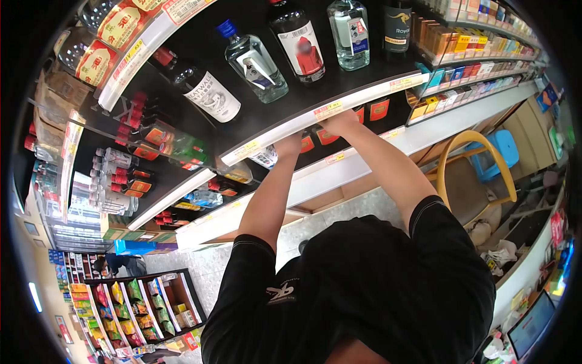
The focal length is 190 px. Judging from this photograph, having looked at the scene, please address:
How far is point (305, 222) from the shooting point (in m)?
1.453

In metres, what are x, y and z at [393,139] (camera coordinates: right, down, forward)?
(0.349, -0.186, 0.600)

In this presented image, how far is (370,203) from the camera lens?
1329 millimetres

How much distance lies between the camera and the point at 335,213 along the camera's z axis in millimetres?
1393

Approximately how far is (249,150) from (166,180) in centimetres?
36.8

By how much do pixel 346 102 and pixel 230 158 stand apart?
293 millimetres

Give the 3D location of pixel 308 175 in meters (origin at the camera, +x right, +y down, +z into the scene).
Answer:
(0.038, -0.052, 0.679)

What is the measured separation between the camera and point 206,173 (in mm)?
432

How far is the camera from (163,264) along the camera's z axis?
181.8 cm

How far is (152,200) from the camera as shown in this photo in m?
0.480

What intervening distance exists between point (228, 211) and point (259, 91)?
50.9cm

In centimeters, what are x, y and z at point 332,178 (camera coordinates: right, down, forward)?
(12.2, -4.3, 65.5)

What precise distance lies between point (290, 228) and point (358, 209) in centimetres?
55.9

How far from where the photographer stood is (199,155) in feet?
1.333

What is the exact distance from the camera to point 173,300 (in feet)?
4.748

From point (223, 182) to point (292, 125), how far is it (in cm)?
40.7

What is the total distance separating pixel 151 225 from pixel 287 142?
2.413ft

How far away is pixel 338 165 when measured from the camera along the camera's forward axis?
654 millimetres
